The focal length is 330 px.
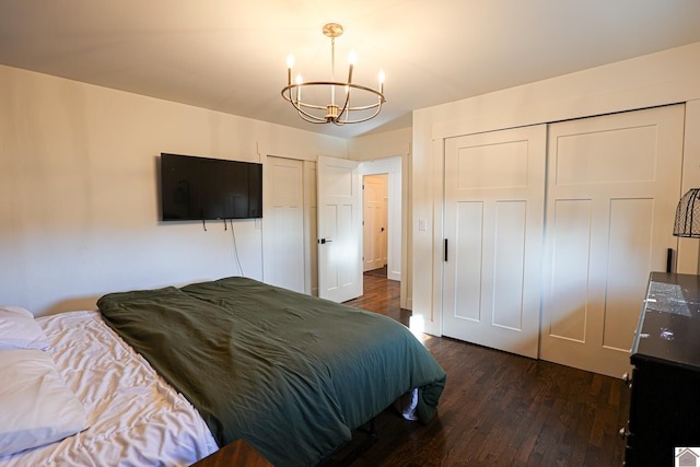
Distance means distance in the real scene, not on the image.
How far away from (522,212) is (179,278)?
131 inches

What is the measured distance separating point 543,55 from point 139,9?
2.53 metres

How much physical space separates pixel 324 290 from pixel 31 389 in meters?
3.36

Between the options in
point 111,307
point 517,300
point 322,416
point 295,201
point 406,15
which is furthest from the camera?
point 295,201

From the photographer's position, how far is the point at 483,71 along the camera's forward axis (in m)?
2.57

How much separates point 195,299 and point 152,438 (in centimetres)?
160

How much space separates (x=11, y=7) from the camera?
1.73 meters

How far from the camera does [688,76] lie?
7.20 ft

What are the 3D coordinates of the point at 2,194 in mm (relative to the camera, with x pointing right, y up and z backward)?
(-2576, 292, -2451)

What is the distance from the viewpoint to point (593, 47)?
7.24ft

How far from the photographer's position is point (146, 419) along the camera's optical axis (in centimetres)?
111

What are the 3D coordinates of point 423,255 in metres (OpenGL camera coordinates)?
(0.80, -0.24, -3.59)

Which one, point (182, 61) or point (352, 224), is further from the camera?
point (352, 224)

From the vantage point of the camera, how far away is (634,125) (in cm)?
242

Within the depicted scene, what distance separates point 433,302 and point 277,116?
8.83ft

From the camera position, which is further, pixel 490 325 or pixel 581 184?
pixel 490 325

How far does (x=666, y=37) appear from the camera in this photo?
6.88ft

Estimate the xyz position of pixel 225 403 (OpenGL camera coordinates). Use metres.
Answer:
(-0.46, -0.62, -1.22)

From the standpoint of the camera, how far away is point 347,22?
190cm

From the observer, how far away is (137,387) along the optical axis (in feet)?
4.27

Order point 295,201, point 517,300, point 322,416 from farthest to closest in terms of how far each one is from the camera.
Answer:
1. point 295,201
2. point 517,300
3. point 322,416

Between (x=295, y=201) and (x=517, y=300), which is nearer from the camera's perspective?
(x=517, y=300)

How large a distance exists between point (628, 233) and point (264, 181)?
3511 mm
